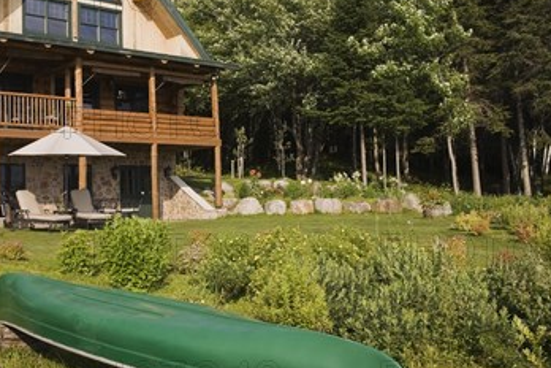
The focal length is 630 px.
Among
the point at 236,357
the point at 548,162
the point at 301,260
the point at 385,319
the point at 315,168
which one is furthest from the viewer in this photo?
the point at 548,162

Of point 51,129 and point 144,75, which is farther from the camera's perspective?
point 144,75

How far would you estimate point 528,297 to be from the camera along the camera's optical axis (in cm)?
678

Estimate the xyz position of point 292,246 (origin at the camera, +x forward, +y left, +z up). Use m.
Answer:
(8.60, -0.22, -0.84)

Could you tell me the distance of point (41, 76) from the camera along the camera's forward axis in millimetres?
21095

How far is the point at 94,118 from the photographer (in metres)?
19.5

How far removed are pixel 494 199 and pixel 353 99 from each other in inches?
392

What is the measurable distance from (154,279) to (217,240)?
3.52ft

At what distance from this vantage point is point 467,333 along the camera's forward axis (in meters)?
6.36

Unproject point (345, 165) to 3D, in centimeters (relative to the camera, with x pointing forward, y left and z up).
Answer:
(4261, -463, 122)

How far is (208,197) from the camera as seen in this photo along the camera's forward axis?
24247 mm

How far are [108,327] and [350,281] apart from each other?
298 cm

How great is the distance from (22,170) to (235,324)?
17.3 metres

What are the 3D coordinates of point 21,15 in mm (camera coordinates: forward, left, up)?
(19621, 8171, 5431)

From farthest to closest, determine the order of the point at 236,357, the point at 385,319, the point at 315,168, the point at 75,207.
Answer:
the point at 315,168 → the point at 75,207 → the point at 385,319 → the point at 236,357

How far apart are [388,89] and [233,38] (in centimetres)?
900

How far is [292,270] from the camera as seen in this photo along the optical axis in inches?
253

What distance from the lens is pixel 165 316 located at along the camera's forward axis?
4.91 m

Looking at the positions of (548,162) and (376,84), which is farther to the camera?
(548,162)

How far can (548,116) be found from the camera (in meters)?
38.2

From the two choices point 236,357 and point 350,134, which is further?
point 350,134

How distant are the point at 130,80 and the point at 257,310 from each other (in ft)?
61.8

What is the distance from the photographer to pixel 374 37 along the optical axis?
31.8 meters
